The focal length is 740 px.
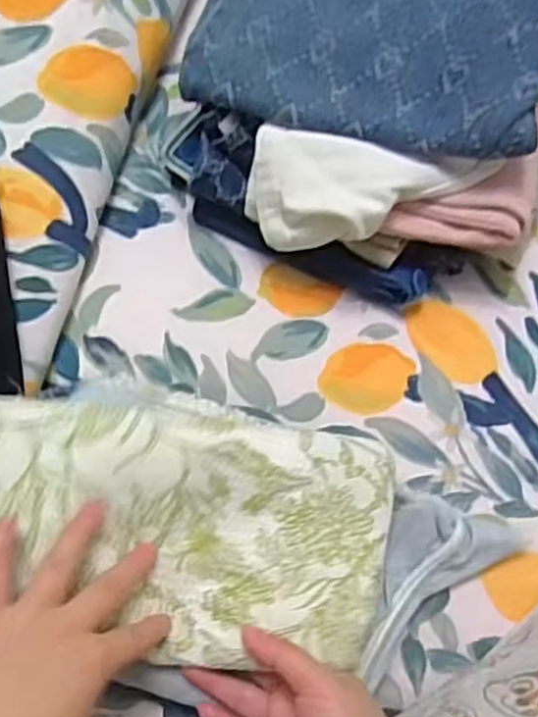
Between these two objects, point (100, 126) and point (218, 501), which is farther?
point (100, 126)

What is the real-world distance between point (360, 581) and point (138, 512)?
0.434ft

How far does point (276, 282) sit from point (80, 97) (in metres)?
0.178

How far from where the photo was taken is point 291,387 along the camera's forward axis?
1.726 feet

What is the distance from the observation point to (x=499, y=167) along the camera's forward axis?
0.508m

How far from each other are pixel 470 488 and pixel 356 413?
9.4 centimetres

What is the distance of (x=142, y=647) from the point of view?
0.382m

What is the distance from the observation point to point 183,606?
0.419m

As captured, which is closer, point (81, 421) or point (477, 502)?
point (81, 421)

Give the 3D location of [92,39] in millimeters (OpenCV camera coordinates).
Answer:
(-119, -207, 534)

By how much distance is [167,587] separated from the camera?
421 mm

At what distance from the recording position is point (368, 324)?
54.5 cm

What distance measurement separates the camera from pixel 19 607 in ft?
1.159

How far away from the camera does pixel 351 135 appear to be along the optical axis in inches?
19.63

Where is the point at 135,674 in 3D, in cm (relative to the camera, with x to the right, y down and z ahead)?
(-8.2, 19.4, 42.7)

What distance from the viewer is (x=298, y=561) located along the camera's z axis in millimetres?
414

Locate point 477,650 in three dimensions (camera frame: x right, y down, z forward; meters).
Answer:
(0.141, 0.197, 0.480)

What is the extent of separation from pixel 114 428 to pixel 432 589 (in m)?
0.234

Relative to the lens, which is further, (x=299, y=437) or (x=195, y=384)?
(x=195, y=384)

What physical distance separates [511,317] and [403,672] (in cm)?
26.2

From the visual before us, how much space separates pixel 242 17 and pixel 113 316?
20.8cm
